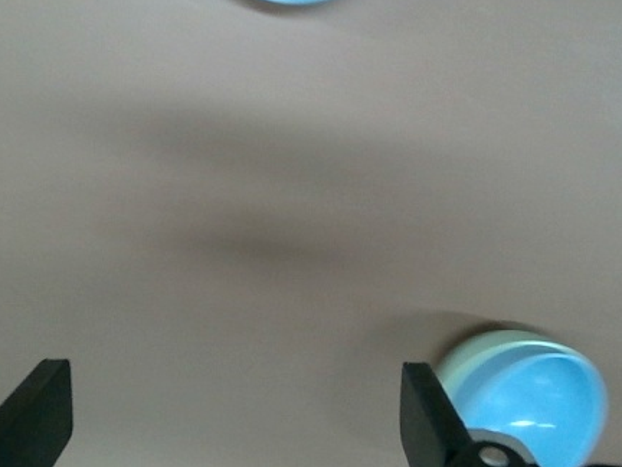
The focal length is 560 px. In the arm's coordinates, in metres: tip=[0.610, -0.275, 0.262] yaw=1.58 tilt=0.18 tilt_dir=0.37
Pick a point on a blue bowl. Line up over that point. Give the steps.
Blue bowl: pixel (523, 387)
Where the gripper would land: (236, 153)
Error right in the image ~ 0.231 m
Error up in the image ~ -0.199 m
Image right, in the arm's axes = (cos(yaw), sin(yaw)) = (cos(1.58), sin(1.58)) = (-0.009, 1.000)
Image up, in the arm's axes = (-sin(yaw), cos(yaw)) = (-1.000, -0.009)
Move = error right * image right + error up * image up = 0.231 * (-0.009, 1.000) + (-0.199) * (-1.000, -0.009) = (0.197, 0.233) m
Goal = tip + move = (0.610, -0.275) + (0.197, 0.233) = (0.807, -0.042) m
Length of the move = sqrt(0.197**2 + 0.233**2) = 0.305 m
Lined up before moving (within 0.02 m)? 0.305 >= 0.02, so no
